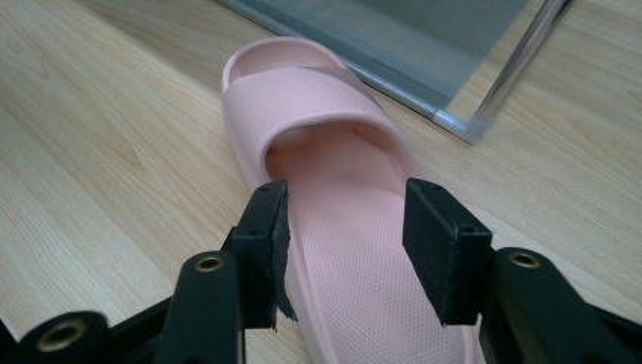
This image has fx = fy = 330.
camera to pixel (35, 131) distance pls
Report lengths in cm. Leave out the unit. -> 26.7
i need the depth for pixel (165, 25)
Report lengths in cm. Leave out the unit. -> 31.9
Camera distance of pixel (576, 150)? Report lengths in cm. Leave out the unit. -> 24.0
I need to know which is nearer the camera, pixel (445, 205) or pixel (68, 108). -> pixel (445, 205)
